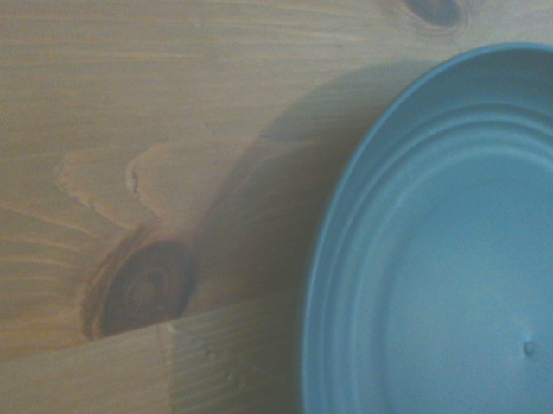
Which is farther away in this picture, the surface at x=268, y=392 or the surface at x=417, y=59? the surface at x=417, y=59
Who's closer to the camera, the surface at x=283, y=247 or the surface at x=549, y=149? the surface at x=283, y=247
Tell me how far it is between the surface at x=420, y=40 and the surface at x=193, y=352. 13.0 cm
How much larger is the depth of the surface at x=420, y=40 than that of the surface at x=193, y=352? 4.8 cm
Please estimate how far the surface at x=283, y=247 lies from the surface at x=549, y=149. 10.8 cm
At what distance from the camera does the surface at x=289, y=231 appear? 15.2 cm
